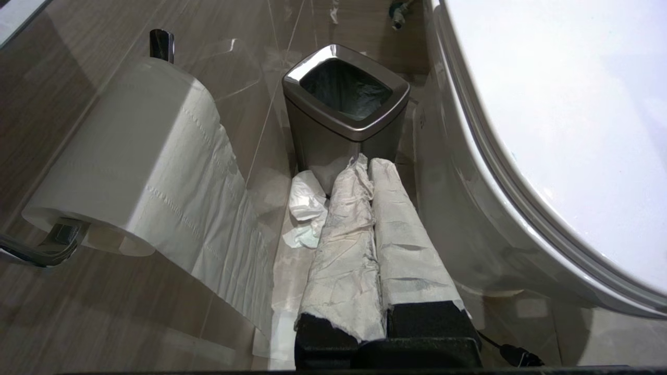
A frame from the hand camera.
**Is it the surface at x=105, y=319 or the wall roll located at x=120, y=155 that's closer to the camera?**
the wall roll located at x=120, y=155

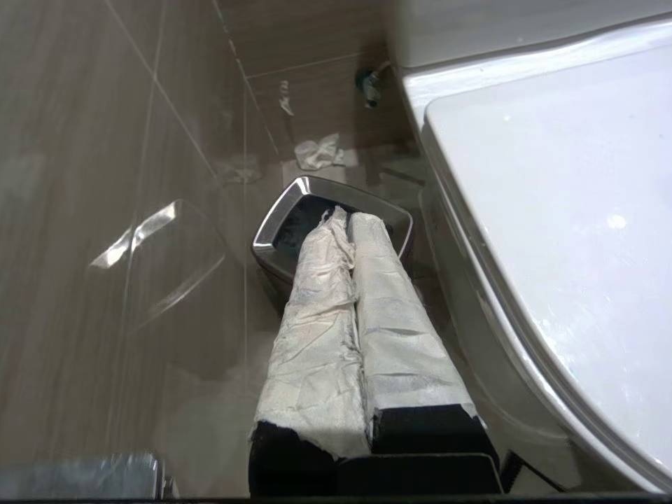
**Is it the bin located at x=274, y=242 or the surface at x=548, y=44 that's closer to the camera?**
the surface at x=548, y=44

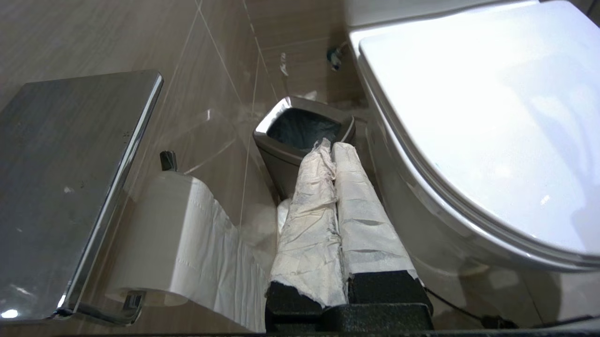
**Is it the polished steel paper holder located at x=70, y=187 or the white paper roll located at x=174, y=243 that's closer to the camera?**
the polished steel paper holder

